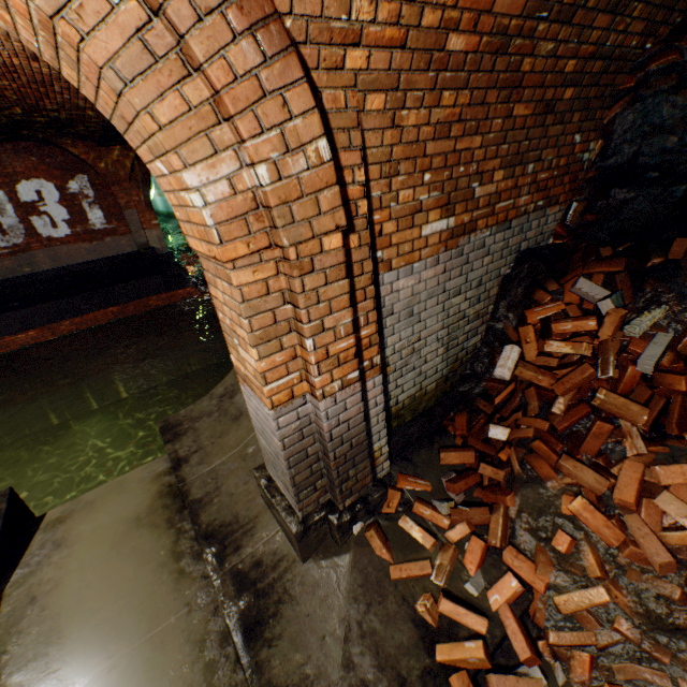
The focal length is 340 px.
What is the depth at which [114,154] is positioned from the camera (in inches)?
478

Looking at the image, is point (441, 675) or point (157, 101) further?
point (441, 675)

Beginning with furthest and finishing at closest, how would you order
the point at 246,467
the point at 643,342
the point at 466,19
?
the point at 246,467
the point at 643,342
the point at 466,19

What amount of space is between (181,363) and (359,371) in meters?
13.9

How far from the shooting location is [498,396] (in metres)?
3.49

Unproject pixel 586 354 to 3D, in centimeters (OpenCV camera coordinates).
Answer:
(193, 9, 272)

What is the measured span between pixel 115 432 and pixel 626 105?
15606 mm

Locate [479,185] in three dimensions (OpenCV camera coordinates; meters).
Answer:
(1.13, -1.32, 2.86)

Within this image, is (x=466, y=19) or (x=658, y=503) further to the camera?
(x=658, y=503)

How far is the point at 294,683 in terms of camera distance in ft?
7.29

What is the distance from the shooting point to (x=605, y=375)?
255cm

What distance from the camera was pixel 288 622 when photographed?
252 centimetres

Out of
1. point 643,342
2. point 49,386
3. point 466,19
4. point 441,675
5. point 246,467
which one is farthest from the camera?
point 49,386

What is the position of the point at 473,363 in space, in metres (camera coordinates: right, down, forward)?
(1.42, 0.22, 3.74)

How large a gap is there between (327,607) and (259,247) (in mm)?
2578

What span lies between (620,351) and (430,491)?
1.91 metres

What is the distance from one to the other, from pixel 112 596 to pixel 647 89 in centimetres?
681

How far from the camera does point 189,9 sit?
4.15 feet

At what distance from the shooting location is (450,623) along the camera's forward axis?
2400 millimetres

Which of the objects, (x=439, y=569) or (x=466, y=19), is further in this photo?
(x=439, y=569)

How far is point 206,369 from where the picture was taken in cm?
1498

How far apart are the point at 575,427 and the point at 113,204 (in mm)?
16207

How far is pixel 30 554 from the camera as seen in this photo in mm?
3557
